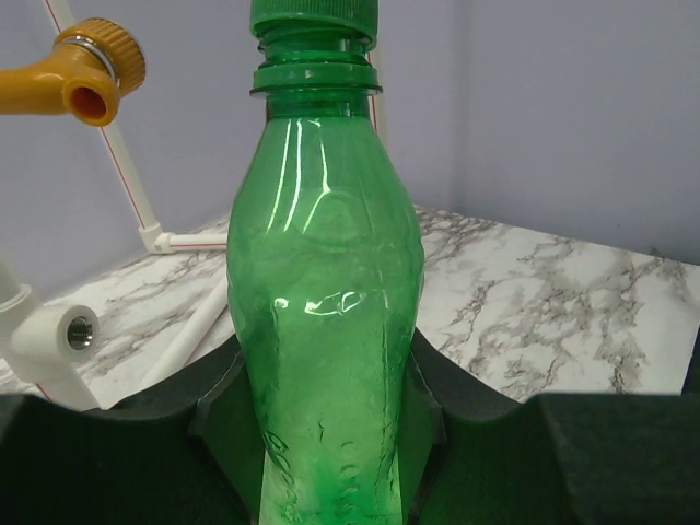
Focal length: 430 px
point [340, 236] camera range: 9.3 centimeters
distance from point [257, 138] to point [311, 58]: 78.9 centimeters
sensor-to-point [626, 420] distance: 3.4 centimeters
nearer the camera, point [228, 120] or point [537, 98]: Point [537, 98]
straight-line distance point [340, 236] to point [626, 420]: 6.6 centimeters
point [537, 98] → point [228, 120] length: 51.7 centimeters
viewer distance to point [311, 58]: 9.3 centimeters
